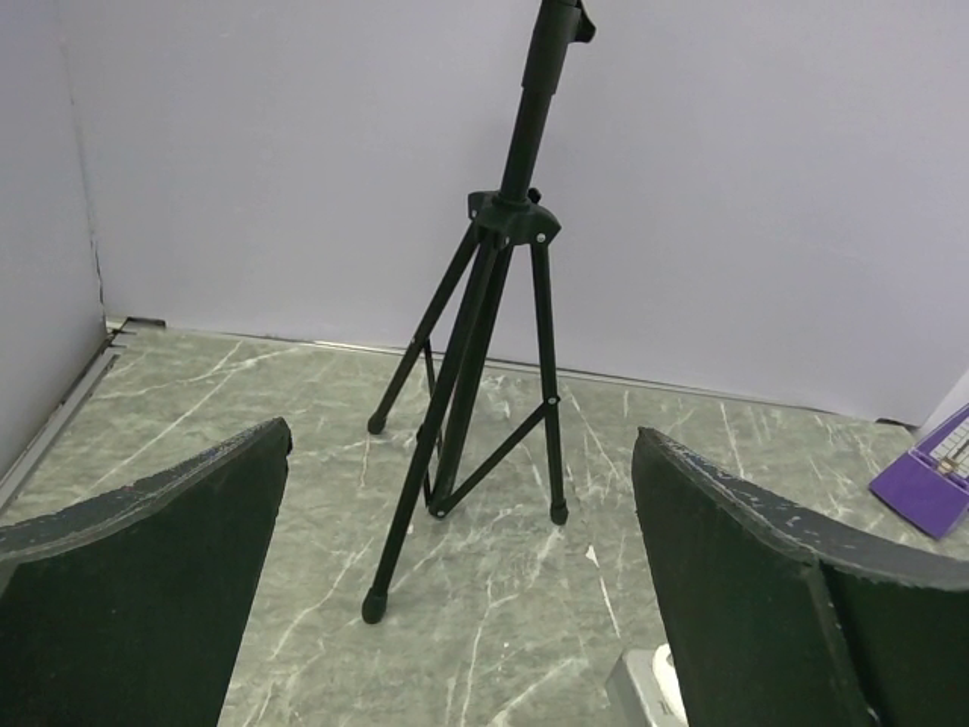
The side offset from the fingertips to the black tripod stand at pixel column 509, row 220 works out to 20 mm to the right.
The remaining forward travel before the fingers are even with the black tripod stand at pixel column 509, row 220 is 239 mm.
